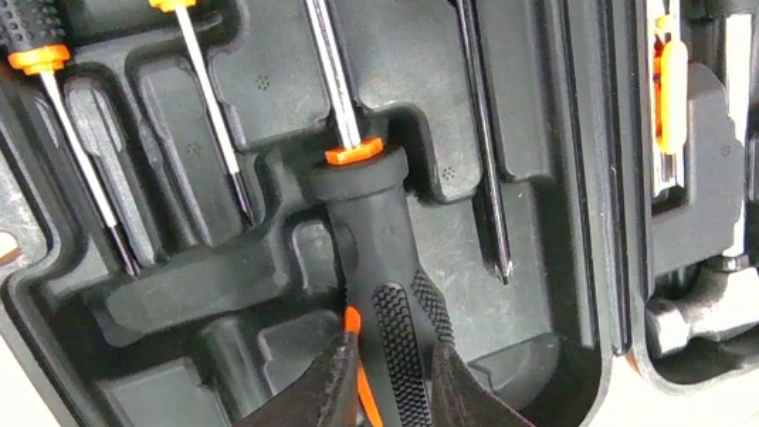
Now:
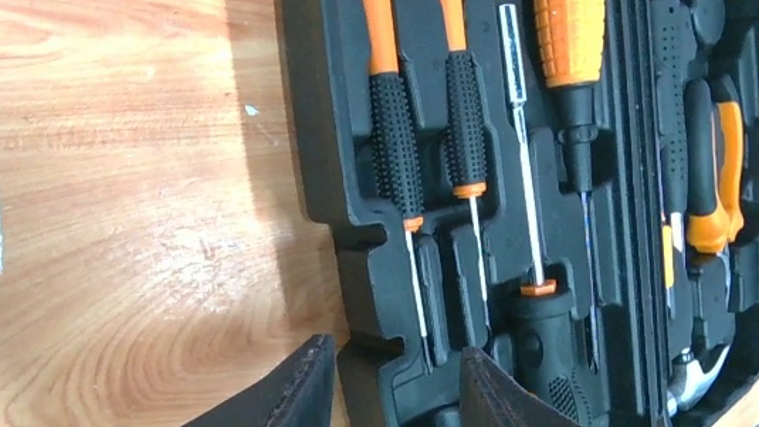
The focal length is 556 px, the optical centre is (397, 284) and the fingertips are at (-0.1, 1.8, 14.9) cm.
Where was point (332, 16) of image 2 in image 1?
out of view
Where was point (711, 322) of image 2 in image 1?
out of view
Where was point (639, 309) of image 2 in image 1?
[581, 185]
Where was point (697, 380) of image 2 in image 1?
[749, 299]
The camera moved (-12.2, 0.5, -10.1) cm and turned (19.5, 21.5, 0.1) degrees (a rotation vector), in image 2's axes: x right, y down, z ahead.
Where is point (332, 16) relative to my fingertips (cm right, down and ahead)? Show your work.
Same point in image 1: out of view, so can't triangulate
Estimated depth: about 14.4 cm
Right of the camera = (x - centre x) * depth / focal length = (332 - 397) * 14.4 / 556 = -1.7 cm
Down from the camera = (y - centre y) * depth / focal length = (16 - 284) * 14.4 / 556 = -6.9 cm
Offset = (right, down, depth) - fingertips = (-1.7, -6.9, 14.4) - (-0.1, 1.8, 14.9) = (-1.6, -8.7, -0.5) cm
Between the fingers? no
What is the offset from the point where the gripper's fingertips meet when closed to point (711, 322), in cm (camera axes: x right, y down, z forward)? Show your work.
Same point in image 1: out of view, so can't triangulate
Estimated depth: about 30.0 cm
Right of the camera: about 17.1 cm
Down from the camera: about 2.1 cm
Offset = (right, down, depth) - fingertips = (17.1, 2.1, 30.0) - (-0.1, 1.8, 14.9) = (17.2, 0.3, 15.1) cm
Between the fingers? no
